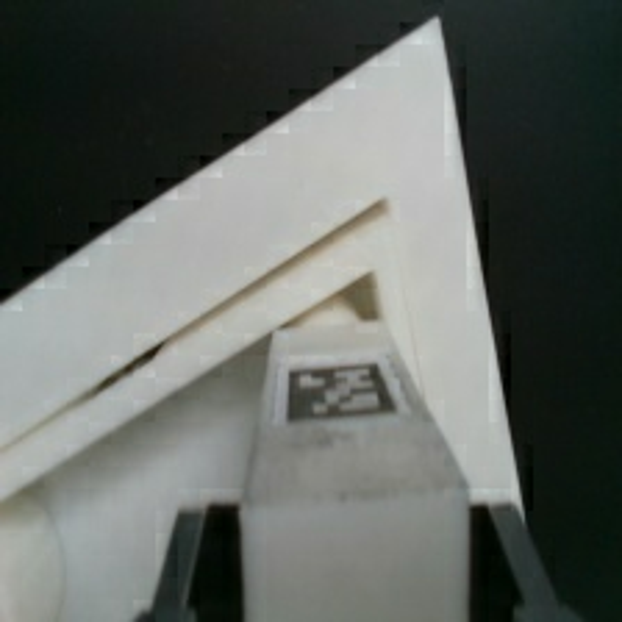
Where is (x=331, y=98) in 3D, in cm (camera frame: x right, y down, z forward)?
(0.4, -3.0, 11.3)

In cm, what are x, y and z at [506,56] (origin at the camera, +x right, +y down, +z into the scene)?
(6.1, -4.5, 14.1)

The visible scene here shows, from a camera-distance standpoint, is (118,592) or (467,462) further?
(118,592)

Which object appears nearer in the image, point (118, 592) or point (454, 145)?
point (454, 145)

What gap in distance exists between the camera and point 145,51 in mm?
139

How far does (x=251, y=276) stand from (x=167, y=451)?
0.056m

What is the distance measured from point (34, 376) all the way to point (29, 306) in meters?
0.011

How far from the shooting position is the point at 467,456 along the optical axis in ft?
0.406

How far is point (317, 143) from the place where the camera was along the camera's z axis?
0.373 feet

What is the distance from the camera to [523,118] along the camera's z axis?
143 mm

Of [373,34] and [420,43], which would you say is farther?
[373,34]

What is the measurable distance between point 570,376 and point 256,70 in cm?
12.1

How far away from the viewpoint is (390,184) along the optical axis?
115 millimetres

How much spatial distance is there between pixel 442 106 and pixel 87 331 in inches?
3.92

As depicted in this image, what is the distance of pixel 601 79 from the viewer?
0.142 metres

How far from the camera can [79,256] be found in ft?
0.380

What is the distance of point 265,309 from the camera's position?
4.65 inches

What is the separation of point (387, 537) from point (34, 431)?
10.6 centimetres

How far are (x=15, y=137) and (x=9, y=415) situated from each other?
5.3cm

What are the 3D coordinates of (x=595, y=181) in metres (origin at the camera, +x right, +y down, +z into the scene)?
(0.093, -0.023, 0.145)

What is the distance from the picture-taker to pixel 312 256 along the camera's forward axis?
0.117 meters
